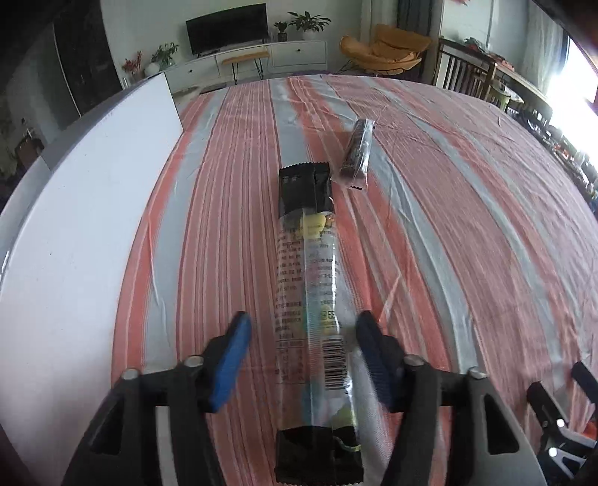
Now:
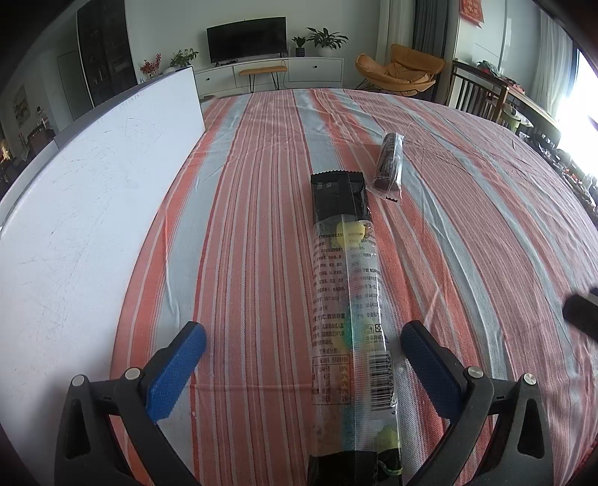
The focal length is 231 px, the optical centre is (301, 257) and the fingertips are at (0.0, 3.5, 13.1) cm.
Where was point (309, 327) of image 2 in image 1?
[274, 315]
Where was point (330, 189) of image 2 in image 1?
[295, 183]
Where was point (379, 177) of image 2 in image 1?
[345, 166]
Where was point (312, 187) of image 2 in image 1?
[280, 181]
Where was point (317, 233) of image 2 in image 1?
[280, 227]
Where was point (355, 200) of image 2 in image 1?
[317, 193]
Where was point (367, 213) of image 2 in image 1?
[329, 204]
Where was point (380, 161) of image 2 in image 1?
[347, 149]
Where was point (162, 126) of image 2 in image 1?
[140, 136]
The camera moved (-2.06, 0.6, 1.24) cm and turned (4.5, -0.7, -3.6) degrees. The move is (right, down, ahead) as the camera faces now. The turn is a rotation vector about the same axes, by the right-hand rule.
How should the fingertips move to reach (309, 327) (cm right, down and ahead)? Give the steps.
In image 1: (274, 315)
Lens distortion: small
Corrected for the turn = (274, 315) rotated by (-4.5, 0.7, 3.6) degrees = (272, 333)
Shift in x = 272 − 309 = -37 px
Pixels from centre = 272 − 301 = -29 px
Depth = (focal length × move right − pixels from centre × move ahead) / shift = (231 × (-2.06) − (-29) × 1.24) / (-37) = (-475.86 − (-35.96)) / (-37) = -439.9 / (-37) = 11.9 cm
Right of the camera = (x − centre x) × depth / focal length = (309 − 301) × 11.9 / 231 = 0.4 cm
Down from the camera = (y − centre y) × depth / focal length = (327 − 257) × 11.9 / 231 = 3.6 cm
From the fingertips = (right, down, depth) − fingertips = (0.4, 3.6, 11.9) − (0.0, 3.5, 13.1) = (0.4, 0.1, -1.2) cm
If I closed now, would that point be between the fingertips? yes
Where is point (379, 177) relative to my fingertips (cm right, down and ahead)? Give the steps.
In image 1: (345, 166)
Lens distortion: too large to triangulate
Depth by eye ≈ 17.3 cm
Right of the camera ≈ 6.4 cm
Down from the camera ≈ -6.5 cm
From the fingertips = (right, down, depth) − fingertips = (6.4, -6.5, 17.3) − (0.0, 3.5, 13.1) = (6.4, -10.0, 4.2) cm
If I closed now, would that point be between the fingertips? no
